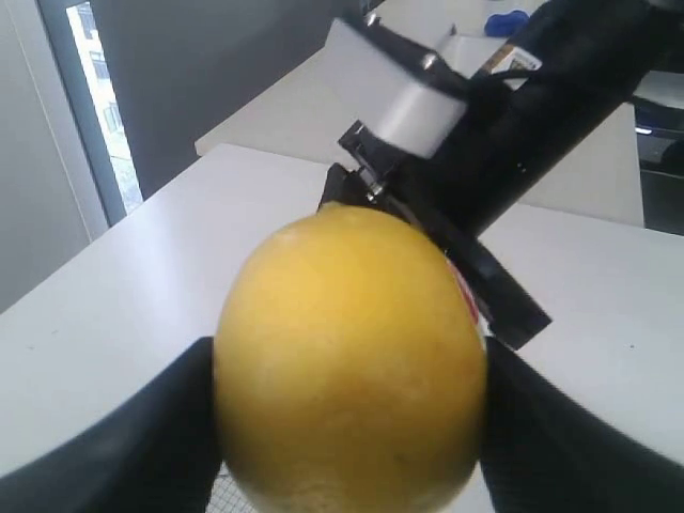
Query: Can you tell if the spot at [19, 414] is closer to the camera than the spot at [104, 99]?
Result: yes
Query: The spot at [583, 201] from the spot at [73, 88], distance?
Result: 35.6in
Query: am i right that the spot at [73, 88] is further from camera than the spot at [277, 445]
Result: yes
Query: For this image, determine the depth of the spot at [583, 201].
Result: 29.3in
Query: Let me know the depth of the spot at [138, 242].
Result: 24.7in
Query: How far is the spot at [28, 95] from me, looking through this camera?
Result: 37.9in
